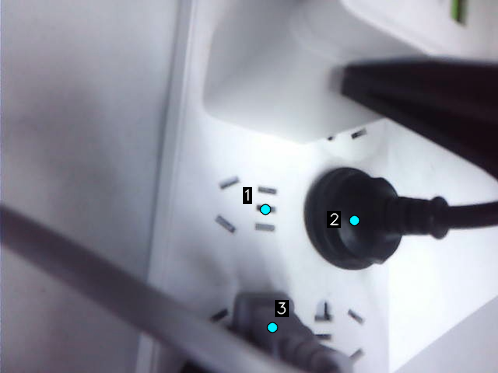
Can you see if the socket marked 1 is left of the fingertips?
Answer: No
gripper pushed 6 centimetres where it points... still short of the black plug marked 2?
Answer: No
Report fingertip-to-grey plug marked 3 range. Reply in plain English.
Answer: The distance separating the grey plug marked 3 from the fingertips is 1.4 centimetres.
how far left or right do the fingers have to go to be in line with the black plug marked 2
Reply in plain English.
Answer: The TCP must translate sideways to align with the black plug marked 2, by 4.1 centimetres right.
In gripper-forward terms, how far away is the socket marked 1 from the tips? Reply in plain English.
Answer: For the fingertips to be even with the socket marked 1, the arm must advance 3.4 centimetres.
